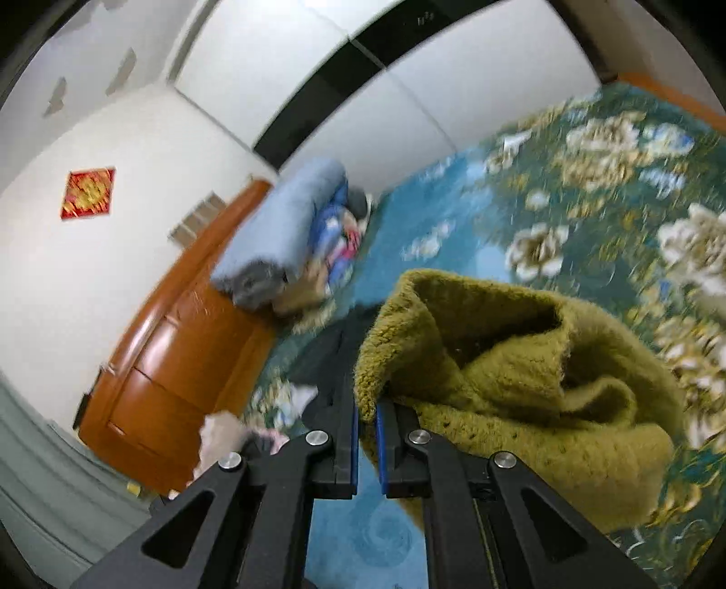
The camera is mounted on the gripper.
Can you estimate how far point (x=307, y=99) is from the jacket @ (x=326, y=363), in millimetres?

1543 millimetres

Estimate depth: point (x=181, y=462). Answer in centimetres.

82.9 centimetres

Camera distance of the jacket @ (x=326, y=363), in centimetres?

68.4 centimetres

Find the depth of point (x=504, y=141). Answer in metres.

0.878 metres

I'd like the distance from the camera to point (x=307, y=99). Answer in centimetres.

129.1 centimetres

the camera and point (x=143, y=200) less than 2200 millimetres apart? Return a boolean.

True

